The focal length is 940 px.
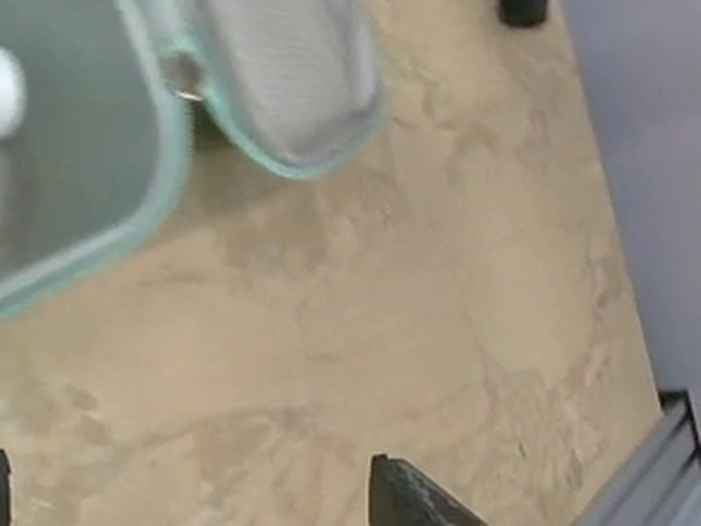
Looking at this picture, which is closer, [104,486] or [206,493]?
[104,486]

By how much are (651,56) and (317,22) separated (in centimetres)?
37.2

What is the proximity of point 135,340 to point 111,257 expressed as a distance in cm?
11.0

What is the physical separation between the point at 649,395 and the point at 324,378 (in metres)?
0.367

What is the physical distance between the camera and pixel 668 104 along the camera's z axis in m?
0.678

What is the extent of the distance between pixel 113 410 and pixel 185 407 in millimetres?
35

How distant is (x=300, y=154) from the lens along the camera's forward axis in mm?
304

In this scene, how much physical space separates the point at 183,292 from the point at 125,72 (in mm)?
120

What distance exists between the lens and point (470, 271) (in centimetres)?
53.2

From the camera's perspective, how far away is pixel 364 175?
46.6 centimetres

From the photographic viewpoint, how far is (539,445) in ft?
1.856

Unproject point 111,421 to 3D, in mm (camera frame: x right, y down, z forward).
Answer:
(-86, 57, 324)

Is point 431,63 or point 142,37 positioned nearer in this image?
point 142,37

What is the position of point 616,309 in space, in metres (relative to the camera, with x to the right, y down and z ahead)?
(0.184, 0.034, 0.678)

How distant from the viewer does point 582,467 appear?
0.605 metres

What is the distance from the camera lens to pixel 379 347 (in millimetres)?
454

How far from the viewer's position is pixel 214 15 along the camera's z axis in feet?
0.871

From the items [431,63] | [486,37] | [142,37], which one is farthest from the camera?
[486,37]

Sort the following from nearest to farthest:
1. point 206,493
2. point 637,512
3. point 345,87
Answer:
point 206,493
point 345,87
point 637,512

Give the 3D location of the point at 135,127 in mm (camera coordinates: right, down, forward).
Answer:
(-61, -38, 261)

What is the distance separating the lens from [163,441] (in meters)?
0.341

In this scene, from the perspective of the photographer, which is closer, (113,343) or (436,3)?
(113,343)

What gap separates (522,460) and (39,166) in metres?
0.355
